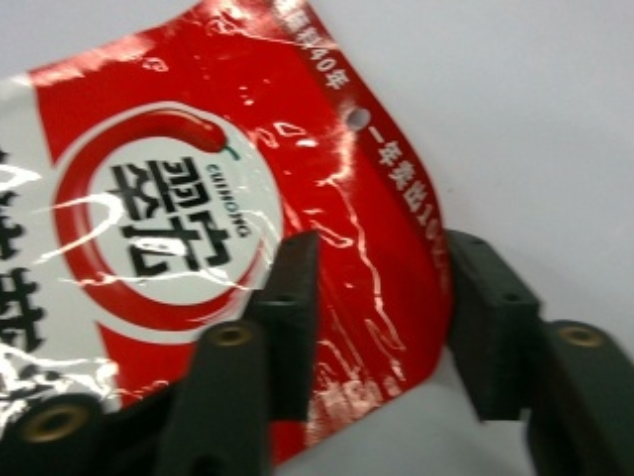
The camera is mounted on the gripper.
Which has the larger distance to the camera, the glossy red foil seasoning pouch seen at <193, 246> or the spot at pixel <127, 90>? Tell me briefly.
The spot at pixel <127, 90> sits farther back.
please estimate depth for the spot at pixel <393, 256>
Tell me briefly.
The depth is 0.114 metres.
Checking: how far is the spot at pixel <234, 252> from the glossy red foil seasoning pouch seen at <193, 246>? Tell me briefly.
It comes to 0.012 metres.
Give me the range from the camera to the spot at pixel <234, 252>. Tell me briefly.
It's about 0.121 metres away.
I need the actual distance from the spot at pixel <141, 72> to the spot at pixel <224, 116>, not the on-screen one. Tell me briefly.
It's about 0.039 metres.
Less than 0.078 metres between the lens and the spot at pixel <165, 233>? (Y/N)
N.
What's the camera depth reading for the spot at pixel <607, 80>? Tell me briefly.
Estimated at 0.150 metres.
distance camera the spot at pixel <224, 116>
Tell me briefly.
Close to 0.143 metres.
